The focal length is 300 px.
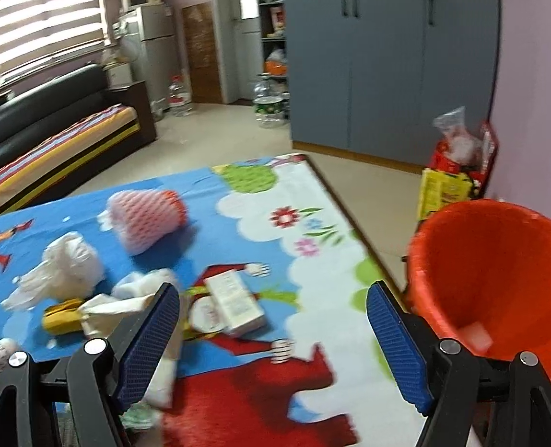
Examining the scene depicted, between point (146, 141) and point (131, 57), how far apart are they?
1.397 metres

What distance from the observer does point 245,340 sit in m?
0.243

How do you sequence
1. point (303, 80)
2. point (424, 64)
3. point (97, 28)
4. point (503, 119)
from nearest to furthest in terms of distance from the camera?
1. point (503, 119)
2. point (424, 64)
3. point (303, 80)
4. point (97, 28)

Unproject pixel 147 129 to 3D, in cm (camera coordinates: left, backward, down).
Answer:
(105.9, -219.0, -77.2)

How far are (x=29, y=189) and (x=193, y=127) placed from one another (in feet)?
5.172

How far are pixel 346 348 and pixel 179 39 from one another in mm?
3651

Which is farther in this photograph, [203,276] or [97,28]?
[97,28]

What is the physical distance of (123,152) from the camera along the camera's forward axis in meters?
2.045

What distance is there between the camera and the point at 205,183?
46.0 centimetres

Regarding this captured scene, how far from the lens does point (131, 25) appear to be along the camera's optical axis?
7.991 ft

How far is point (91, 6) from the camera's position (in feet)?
7.100

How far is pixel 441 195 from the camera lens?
1.016m

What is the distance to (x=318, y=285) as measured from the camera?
0.937ft

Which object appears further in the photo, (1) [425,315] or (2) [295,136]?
(2) [295,136]

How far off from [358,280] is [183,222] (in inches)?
8.79

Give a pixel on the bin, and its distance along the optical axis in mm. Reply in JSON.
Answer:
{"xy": [512, 279], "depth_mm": 324}

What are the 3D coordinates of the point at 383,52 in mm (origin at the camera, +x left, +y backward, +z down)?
(-574, -1293, -893)

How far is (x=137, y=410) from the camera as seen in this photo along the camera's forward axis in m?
0.167
